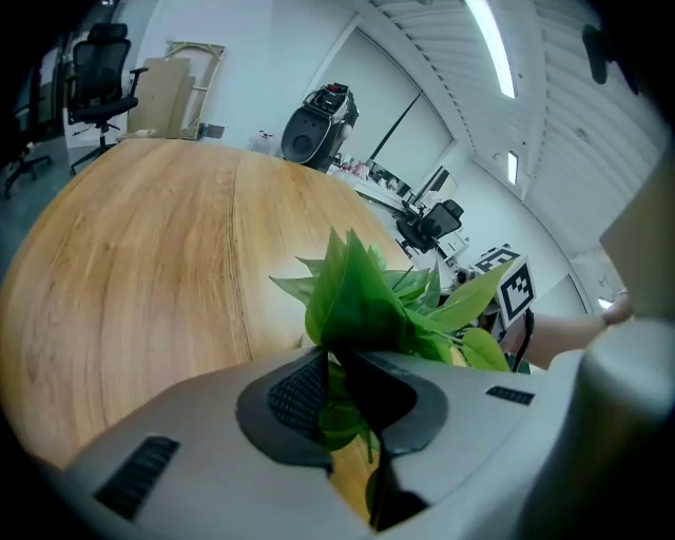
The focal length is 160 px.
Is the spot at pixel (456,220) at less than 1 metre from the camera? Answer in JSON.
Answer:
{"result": false}
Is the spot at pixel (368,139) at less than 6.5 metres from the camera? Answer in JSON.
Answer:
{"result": true}
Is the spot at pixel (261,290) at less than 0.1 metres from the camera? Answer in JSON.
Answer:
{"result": false}
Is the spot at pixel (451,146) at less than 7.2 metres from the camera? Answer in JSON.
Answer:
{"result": true}
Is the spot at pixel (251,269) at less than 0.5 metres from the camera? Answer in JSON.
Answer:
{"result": true}
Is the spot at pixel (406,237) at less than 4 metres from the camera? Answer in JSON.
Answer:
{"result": true}
